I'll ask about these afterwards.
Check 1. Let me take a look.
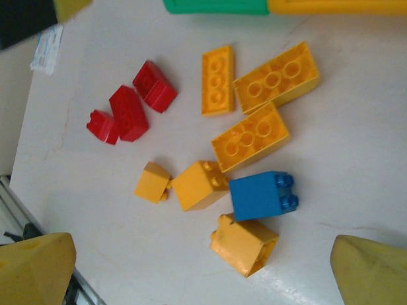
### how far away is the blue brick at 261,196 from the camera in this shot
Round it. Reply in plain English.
It's roughly 19 cm from the lens.

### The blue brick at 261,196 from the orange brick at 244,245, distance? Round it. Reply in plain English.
4 cm

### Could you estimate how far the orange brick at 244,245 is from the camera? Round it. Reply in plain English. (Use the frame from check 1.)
Close to 19 cm.

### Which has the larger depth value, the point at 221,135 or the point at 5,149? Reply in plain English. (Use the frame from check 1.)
It would be the point at 5,149.

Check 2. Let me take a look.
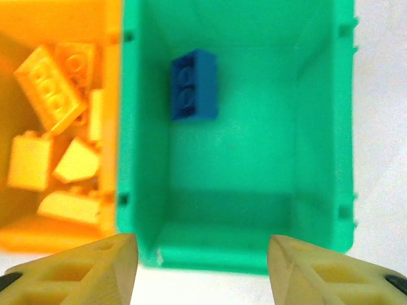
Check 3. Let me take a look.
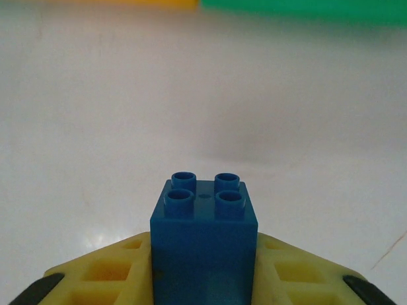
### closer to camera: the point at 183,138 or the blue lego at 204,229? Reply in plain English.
That would be the blue lego at 204,229.

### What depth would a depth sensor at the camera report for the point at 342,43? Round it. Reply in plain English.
Roughly 15 cm from the viewpoint.

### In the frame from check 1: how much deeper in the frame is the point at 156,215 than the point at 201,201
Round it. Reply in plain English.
7 cm behind.

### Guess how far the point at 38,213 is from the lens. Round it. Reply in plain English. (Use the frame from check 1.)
The depth is 48 cm.

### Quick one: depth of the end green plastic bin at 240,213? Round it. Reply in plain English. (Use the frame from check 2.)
I'd say 21 cm.

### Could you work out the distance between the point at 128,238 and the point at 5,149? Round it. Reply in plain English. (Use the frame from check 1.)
Looks like 49 cm.

